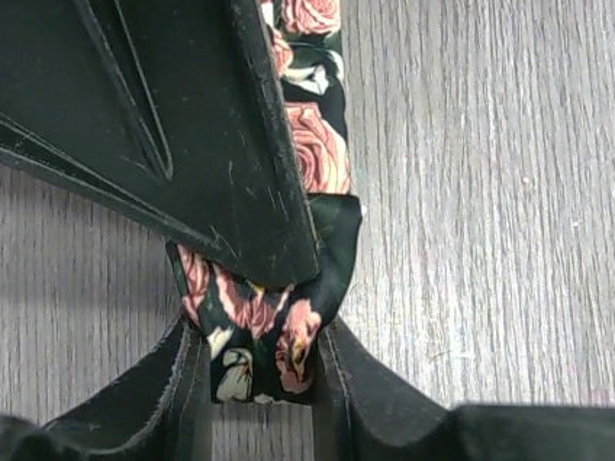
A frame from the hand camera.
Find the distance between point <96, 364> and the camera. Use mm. Roughly 148 mm
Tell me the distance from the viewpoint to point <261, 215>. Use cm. Roughly 10.5 cm
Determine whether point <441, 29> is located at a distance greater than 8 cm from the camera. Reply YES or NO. YES
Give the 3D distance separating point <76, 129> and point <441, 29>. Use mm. Roughly 117 mm
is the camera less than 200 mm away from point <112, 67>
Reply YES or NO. YES
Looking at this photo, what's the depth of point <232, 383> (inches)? Roughly 4.8 in
